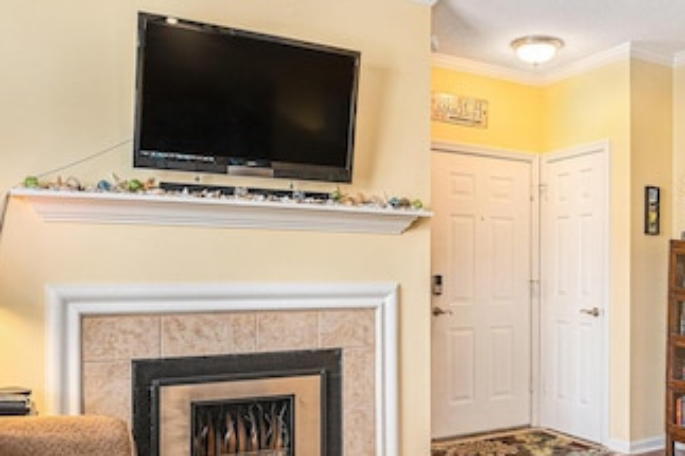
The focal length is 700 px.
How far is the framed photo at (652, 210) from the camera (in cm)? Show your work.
Opposite edges: (652, 185), (651, 235)
Physical size ≈ 33.2 cm
Size in the image = sqrt((652 - 651)^2 + (235 - 185)^2) = 50 px
Distance from the camera = focal length * physical size / size in the image = 700 * 33.2 / 50 = 464.8 cm
